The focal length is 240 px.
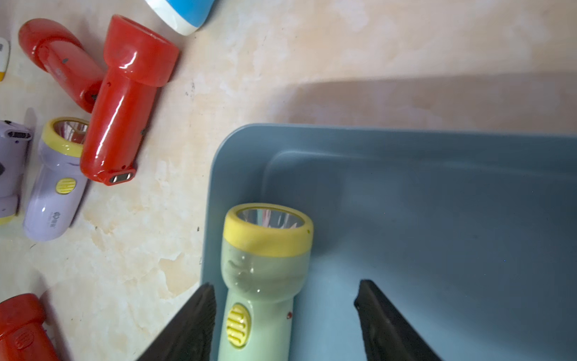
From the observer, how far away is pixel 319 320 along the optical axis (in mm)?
146

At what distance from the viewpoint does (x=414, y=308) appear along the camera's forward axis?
12.4cm

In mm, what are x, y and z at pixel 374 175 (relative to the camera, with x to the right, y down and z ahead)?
(47, -3, 130)

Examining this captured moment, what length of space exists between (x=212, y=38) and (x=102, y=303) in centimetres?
26.0

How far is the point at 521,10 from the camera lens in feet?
0.333

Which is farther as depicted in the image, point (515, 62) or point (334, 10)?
point (334, 10)

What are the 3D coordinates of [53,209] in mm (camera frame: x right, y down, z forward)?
(-229, 26, 231)

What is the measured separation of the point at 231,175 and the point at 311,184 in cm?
4.8

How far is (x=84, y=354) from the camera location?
10.19 inches

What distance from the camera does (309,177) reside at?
0.479ft

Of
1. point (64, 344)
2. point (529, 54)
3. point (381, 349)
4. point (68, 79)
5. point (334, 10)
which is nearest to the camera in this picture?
point (381, 349)

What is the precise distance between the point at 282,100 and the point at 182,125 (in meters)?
0.093

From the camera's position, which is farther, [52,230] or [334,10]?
[52,230]

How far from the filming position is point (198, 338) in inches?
2.80

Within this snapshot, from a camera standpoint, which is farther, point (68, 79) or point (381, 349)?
point (68, 79)

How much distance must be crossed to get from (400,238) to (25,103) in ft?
1.628

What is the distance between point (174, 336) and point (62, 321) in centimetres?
33.1

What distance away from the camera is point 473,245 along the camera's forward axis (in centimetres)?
11.3

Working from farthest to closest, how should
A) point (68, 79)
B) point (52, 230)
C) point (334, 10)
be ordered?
point (52, 230) → point (68, 79) → point (334, 10)

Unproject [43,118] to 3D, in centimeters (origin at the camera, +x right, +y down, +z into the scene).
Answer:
(-32.0, -7.6, 30.2)

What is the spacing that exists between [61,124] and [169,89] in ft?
0.349

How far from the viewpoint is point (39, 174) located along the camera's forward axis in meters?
0.224

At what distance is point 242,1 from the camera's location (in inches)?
6.50
